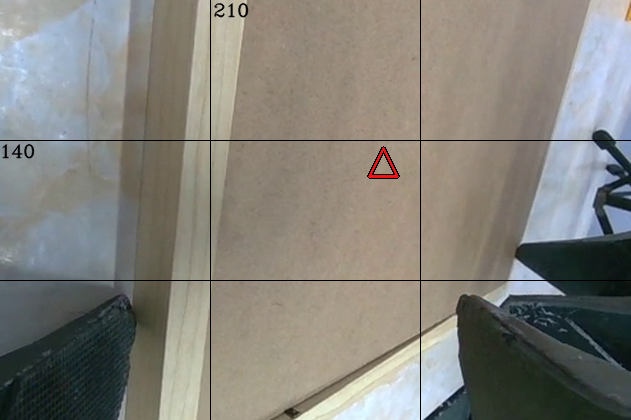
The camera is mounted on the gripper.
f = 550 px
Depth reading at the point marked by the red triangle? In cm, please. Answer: 22.2
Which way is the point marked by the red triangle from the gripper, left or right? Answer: right
